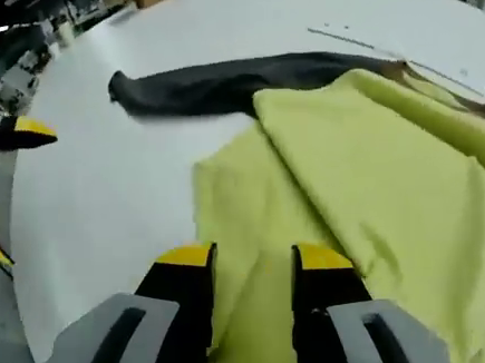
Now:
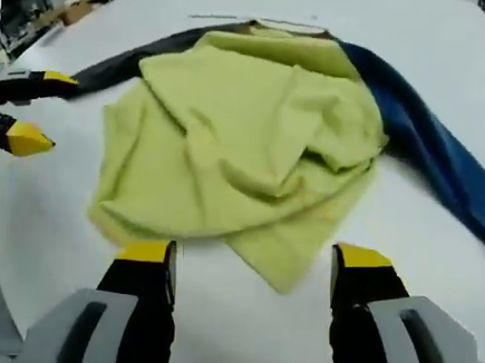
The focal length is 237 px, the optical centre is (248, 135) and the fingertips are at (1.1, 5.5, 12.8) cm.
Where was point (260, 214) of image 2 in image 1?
out of view
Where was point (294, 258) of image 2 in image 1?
out of view
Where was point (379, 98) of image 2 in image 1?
out of view
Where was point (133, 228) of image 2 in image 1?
out of view
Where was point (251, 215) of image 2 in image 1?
out of view
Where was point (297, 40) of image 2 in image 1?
[474, 121]
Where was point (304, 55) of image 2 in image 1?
[483, 145]
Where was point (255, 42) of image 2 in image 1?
[424, 107]
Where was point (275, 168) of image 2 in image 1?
[467, 341]
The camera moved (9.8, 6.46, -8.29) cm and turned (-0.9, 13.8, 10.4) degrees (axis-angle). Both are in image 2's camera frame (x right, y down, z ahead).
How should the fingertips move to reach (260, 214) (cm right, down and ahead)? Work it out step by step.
In image 1: out of view, so can't triangulate
Estimated depth ≈ 14.6 cm
Right of the camera ≈ 0.7 cm
Down from the camera ≈ 5.1 cm
From the fingertips = (right, down, depth) − fingertips = (0.7, 5.1, 14.6) − (1.1, 5.5, 12.8) = (-0.4, -0.4, 1.8) cm
Is that point where the fingertips would close? no
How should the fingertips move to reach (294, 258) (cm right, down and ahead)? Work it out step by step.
In image 1: out of view, so can't triangulate
Estimated depth ≈ 13.3 cm
Right of the camera ≈ 2.9 cm
Down from the camera ≈ 7.7 cm
From the fingertips = (right, down, depth) − fingertips = (2.9, 7.7, 13.3) − (1.1, 5.5, 12.8) = (1.8, 2.2, 0.5) cm
Is that point where the fingertips would close? no
